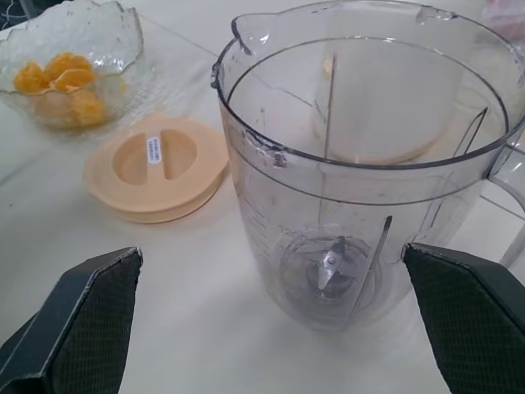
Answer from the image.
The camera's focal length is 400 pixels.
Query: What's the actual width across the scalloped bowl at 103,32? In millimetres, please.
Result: That'd be about 170 mm.
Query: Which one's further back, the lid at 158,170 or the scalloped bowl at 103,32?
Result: The scalloped bowl, by depth.
